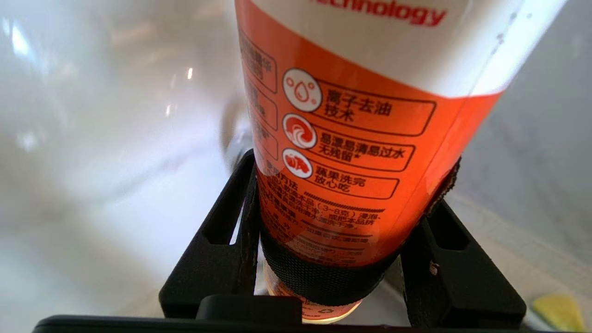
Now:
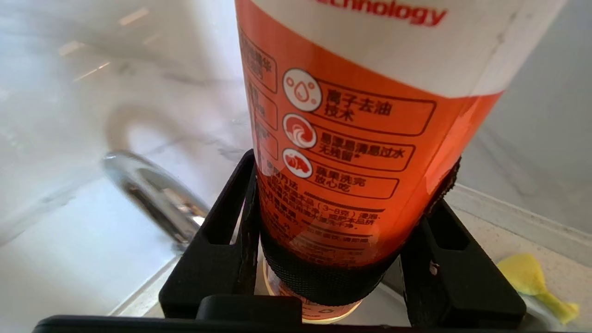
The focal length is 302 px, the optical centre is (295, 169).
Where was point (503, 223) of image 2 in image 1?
[543, 265]
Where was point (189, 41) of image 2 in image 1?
hidden
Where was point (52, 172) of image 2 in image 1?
[187, 141]
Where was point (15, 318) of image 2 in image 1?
[124, 257]
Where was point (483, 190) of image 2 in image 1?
[529, 232]
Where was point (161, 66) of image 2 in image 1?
hidden
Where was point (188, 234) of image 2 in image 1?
hidden
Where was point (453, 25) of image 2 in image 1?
on the gripper
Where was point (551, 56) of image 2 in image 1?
out of view
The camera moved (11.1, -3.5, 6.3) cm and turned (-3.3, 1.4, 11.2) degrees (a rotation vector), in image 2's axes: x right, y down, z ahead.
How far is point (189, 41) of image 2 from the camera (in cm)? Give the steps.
Same point in image 1: hidden, so can't triangulate
Depth by eye ≈ 39.5 cm
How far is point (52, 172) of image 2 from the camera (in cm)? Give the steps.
Same point in image 1: (187, 141)
Lens distortion: small
Corrected for the turn = (187, 141) rotated by (3.3, -1.4, -11.2) degrees = (173, 146)
Parallax in x = 173 - 52 = 121 px
Pixels from centre = 173 - 295 = -122 px
Depth = (focal length · move right - pixels from centre · move ahead) / parallax = (302 · 11.1 - (-122) · 6.3) / 121 = (3352.2 - (-768.6)) / 121 = 4120.8 / 121 = 34.1 cm
